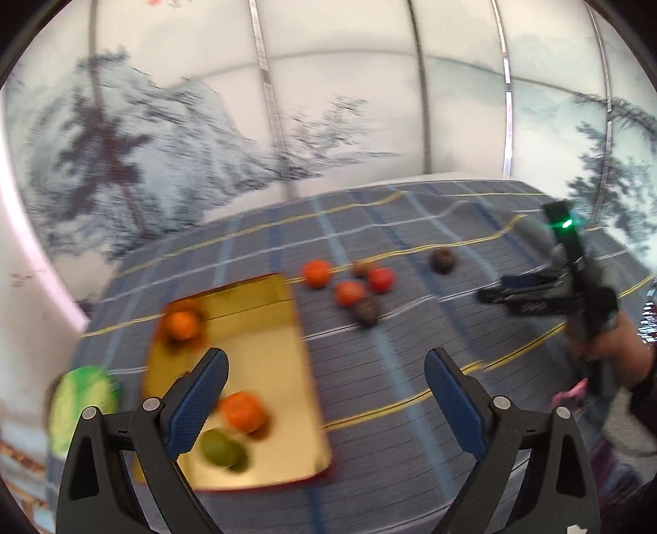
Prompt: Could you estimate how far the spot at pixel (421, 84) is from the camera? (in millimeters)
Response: The camera is 607 millimeters from the spot at pixel (421, 84).

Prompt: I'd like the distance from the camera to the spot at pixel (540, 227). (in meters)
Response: Estimated at 0.318 meters.

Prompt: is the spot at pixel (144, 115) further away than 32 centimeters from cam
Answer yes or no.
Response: yes

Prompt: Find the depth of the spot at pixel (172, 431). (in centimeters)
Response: Approximately 5.6 centimeters.

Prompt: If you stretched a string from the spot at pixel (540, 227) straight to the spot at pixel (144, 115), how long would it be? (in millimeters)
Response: Straight line: 961 millimeters.

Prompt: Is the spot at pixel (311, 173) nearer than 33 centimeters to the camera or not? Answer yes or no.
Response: no

